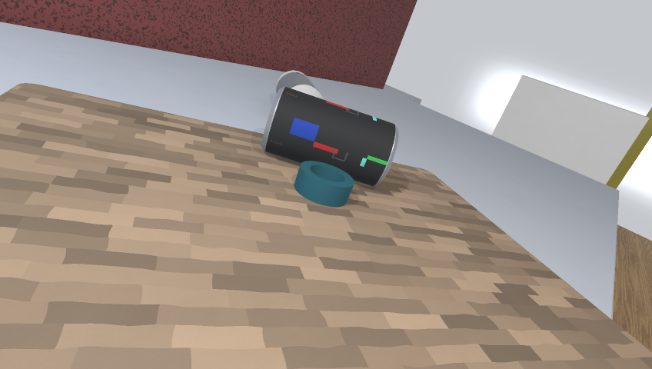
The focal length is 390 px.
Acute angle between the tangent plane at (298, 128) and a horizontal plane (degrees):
78
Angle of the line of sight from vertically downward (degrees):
69
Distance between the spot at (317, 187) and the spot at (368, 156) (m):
0.07
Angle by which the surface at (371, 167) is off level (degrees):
79
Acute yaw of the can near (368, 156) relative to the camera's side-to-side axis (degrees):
1
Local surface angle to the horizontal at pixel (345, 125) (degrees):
48
